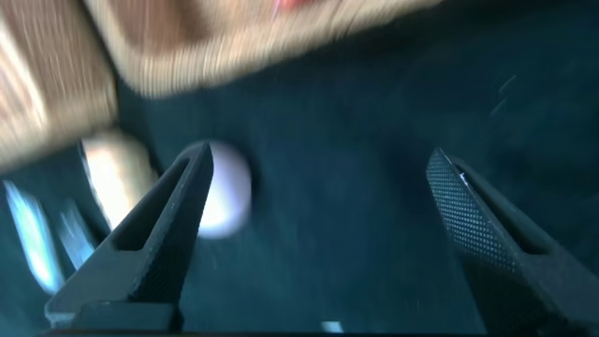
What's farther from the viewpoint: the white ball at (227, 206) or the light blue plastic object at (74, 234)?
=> light blue plastic object
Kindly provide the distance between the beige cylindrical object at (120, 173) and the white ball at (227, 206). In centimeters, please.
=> 10.9
